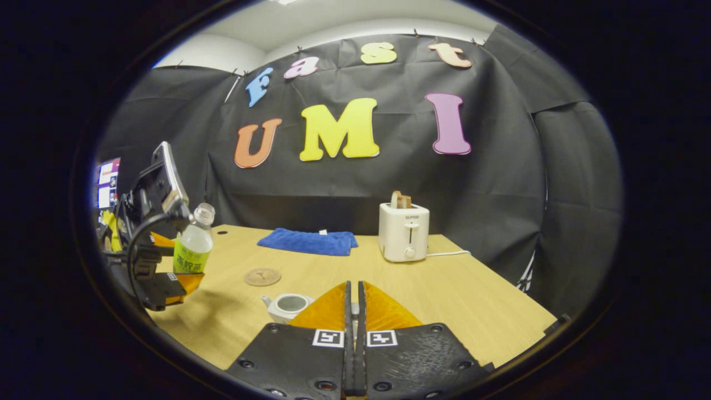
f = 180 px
[INFO] estimated depth of point column 445, row 189 (centimetres): 67
[INFO] point column 276, row 122 distance to camera (centimetres): 82
[INFO] farther from viewpoint point column 451, row 123 vs point column 407, row 260: point column 451, row 123
[INFO] point column 336, row 209 camera depth (centimetres): 80
[INFO] distance camera to point column 343, row 208 (centimetres): 79
[INFO] point column 384, row 321 depth estimate (centimetres): 8
[INFO] est. distance point column 445, row 189 to point column 336, row 209 (centimetres): 48
[INFO] straight-line distance point column 407, row 260 to point column 384, row 321 (centimetres): 43
